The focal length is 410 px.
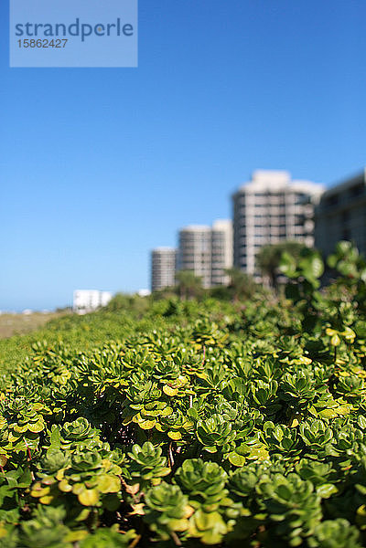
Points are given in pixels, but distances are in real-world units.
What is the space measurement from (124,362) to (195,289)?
2304 centimetres

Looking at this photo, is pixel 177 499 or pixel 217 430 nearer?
pixel 177 499

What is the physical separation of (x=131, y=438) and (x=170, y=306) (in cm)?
664

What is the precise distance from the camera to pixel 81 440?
75.9 inches

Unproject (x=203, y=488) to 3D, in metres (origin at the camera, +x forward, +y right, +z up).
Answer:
(1.49, 0.07, -0.78)

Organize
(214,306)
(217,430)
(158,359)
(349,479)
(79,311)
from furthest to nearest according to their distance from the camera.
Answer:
(79,311) → (214,306) → (158,359) → (217,430) → (349,479)

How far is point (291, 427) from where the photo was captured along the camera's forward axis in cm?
228

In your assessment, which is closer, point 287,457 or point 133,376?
point 287,457

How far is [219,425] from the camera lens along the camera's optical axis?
184 cm

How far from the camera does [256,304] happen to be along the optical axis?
8.49m

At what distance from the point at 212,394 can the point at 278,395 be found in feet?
1.25

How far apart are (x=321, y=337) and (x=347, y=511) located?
2.43 metres

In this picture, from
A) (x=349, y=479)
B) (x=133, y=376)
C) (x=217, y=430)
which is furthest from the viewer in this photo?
(x=133, y=376)

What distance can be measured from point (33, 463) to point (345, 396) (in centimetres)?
183

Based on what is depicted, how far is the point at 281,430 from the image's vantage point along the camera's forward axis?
6.45 feet

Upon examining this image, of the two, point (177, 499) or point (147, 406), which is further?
point (147, 406)

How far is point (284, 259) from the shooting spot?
4742mm

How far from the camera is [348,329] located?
355 cm

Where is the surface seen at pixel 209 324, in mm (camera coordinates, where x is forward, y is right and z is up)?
(3904, 256, -482)

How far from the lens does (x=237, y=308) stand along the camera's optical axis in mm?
9961

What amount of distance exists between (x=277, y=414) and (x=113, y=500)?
4.17 feet

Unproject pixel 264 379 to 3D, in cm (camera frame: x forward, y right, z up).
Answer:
(248, 49, -64)

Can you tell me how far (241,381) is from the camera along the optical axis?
94.2 inches
